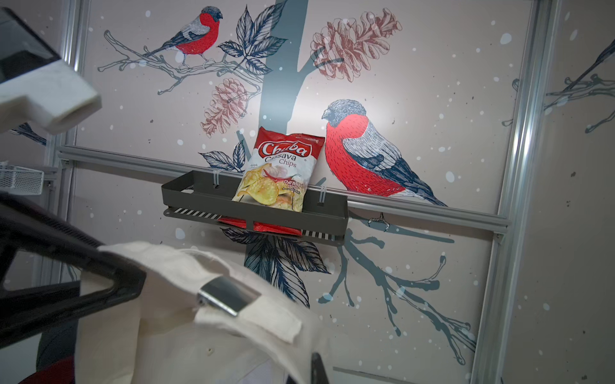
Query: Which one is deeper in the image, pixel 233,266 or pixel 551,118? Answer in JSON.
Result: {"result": "pixel 551,118"}
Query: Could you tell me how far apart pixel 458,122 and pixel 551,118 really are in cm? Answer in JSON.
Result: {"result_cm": 17.1}
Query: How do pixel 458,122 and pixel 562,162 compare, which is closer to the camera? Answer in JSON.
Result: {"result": "pixel 562,162"}
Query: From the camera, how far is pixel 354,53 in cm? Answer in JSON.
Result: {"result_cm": 58.5}
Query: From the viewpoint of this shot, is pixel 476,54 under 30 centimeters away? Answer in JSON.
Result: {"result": false}
